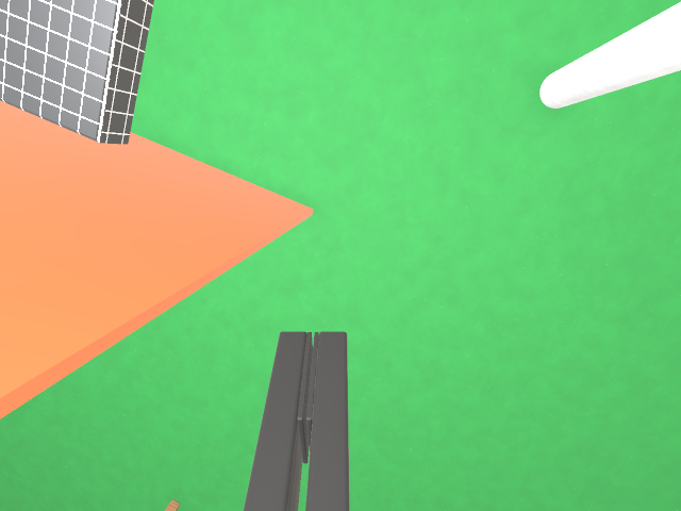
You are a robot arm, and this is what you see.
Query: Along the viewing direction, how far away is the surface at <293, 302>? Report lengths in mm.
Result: 1193
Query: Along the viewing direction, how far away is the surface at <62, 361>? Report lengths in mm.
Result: 276
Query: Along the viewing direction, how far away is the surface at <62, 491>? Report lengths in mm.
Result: 1641
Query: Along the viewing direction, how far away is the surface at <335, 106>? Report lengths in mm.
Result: 1006
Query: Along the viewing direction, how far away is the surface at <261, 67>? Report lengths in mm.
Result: 1010
